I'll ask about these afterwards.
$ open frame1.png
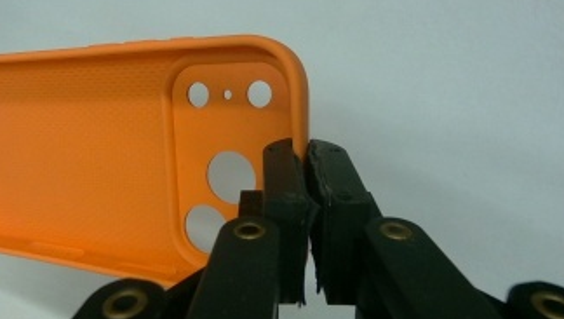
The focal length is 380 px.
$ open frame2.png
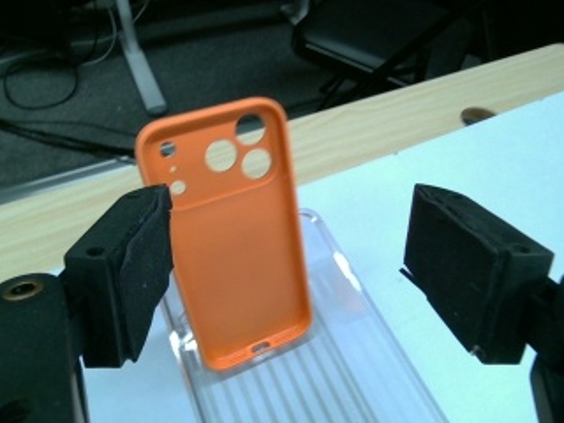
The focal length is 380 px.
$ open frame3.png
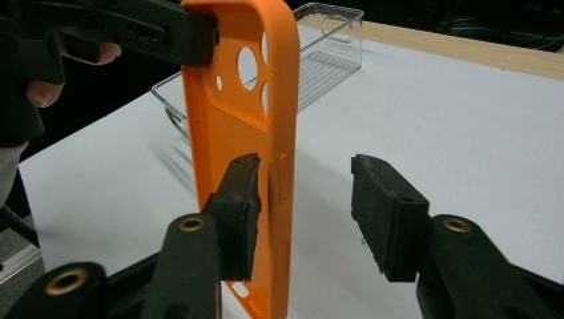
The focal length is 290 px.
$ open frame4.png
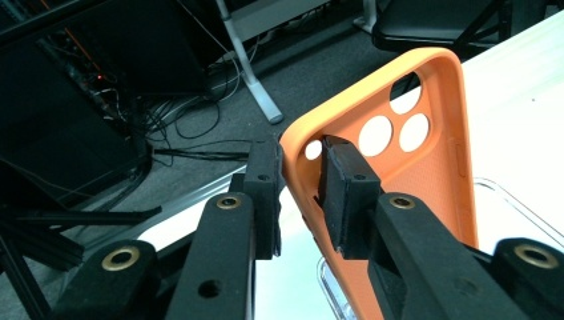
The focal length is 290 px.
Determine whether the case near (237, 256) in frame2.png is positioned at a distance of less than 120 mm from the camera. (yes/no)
no
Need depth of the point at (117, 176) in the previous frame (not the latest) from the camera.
339 mm
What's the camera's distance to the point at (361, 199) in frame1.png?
68 mm
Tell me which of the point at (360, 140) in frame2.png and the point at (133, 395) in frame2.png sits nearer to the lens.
the point at (133, 395) in frame2.png
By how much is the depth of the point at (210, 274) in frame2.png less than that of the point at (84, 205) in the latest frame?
1079 mm
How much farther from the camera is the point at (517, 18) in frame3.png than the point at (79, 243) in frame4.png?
348 mm
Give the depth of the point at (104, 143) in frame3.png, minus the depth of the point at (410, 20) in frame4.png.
-399 mm
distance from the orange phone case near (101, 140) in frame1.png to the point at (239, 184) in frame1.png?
108 mm
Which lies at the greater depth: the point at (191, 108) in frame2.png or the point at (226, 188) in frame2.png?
the point at (191, 108) in frame2.png
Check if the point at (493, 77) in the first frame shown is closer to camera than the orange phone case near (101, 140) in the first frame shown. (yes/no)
no
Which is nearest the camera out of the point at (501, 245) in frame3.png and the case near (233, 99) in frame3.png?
the case near (233, 99) in frame3.png
